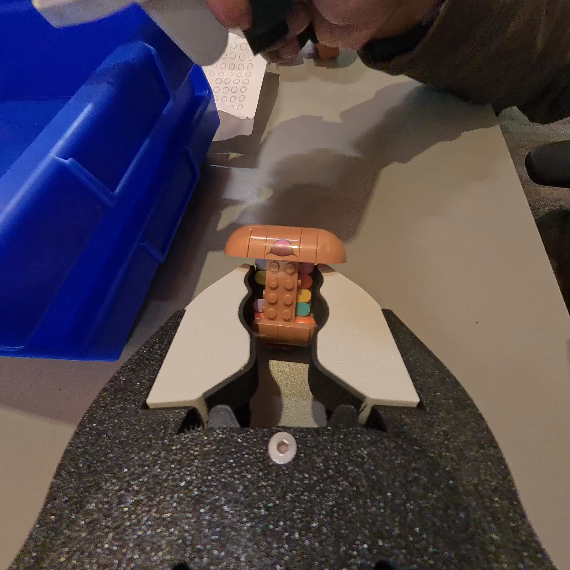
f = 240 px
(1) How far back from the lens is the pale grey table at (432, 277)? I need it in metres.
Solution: about 0.172 m
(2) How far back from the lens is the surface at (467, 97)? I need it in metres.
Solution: about 0.243 m
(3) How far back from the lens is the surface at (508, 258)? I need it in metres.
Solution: about 0.177 m
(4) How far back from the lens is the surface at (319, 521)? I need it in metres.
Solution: about 0.040 m
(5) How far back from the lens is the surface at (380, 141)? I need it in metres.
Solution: about 0.230 m
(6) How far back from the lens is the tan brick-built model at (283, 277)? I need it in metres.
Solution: about 0.118 m
